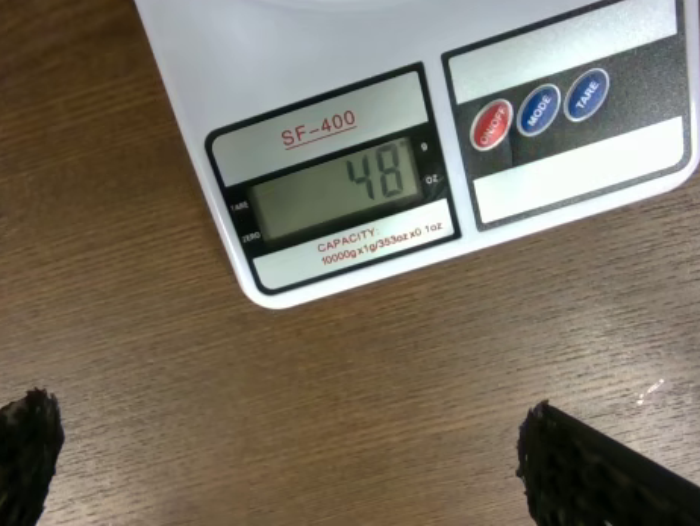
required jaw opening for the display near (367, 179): 0.7 inches
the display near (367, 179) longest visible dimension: 2.0 inches
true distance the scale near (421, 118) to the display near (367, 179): 1.0 inches
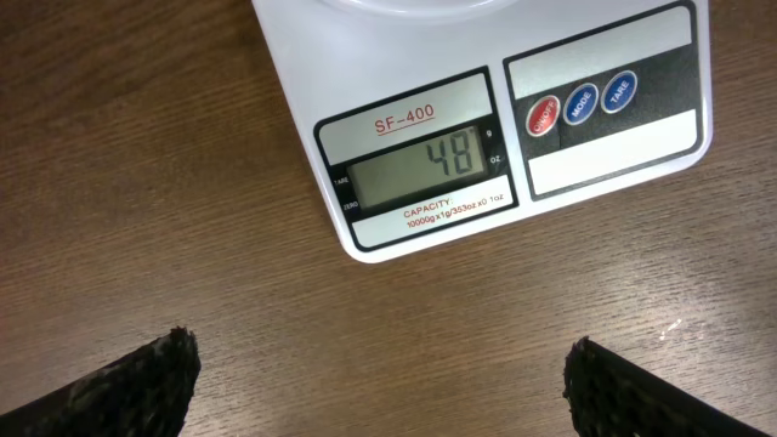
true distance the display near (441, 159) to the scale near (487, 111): 1.0 inches
